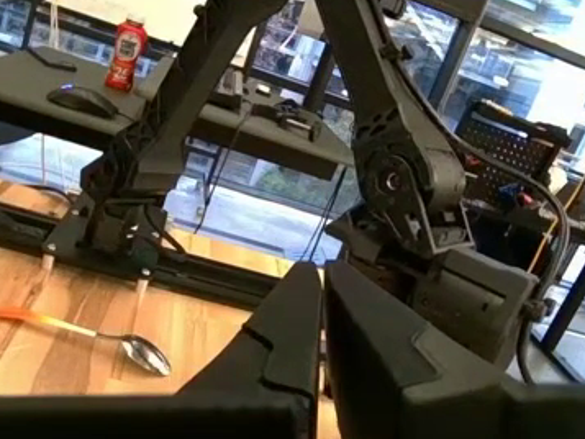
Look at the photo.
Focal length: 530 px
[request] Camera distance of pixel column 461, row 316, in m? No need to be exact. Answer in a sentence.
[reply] The estimated depth of pixel column 461, row 316 from the camera is 0.35 m.
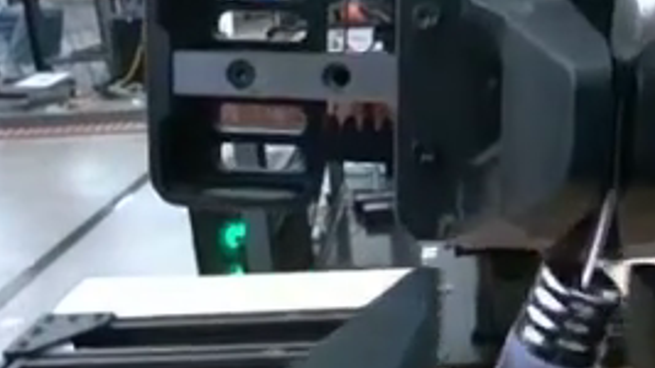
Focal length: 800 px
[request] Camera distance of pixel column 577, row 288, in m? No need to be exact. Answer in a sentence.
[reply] The estimated depth of pixel column 577, row 288 from the camera is 0.11 m.
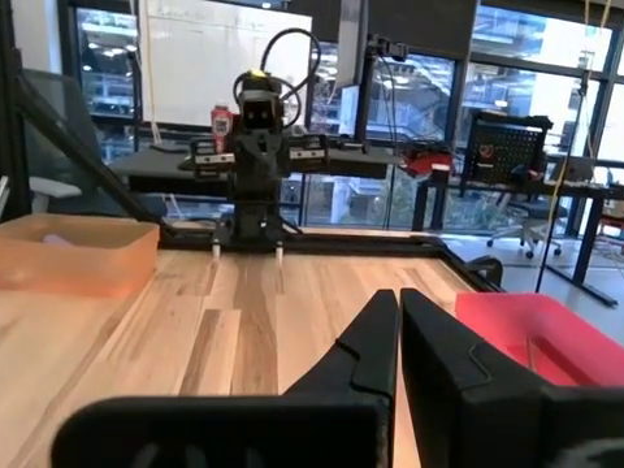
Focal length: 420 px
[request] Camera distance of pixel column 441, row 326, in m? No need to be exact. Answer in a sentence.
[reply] The estimated depth of pixel column 441, row 326 from the camera is 0.08 m.
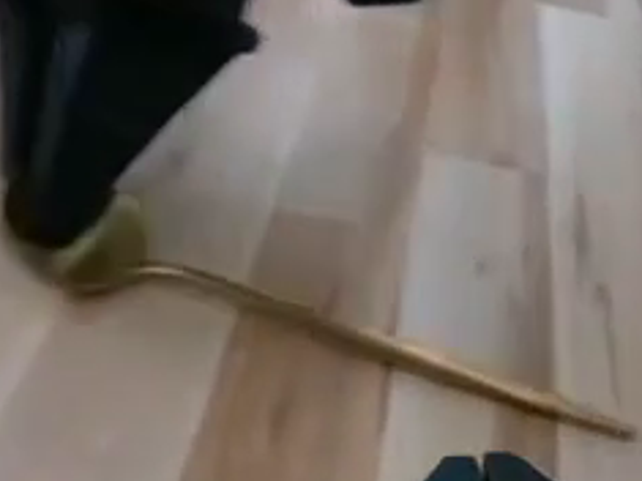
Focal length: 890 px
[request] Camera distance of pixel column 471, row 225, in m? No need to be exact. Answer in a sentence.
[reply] The estimated depth of pixel column 471, row 225 from the camera is 0.28 m.
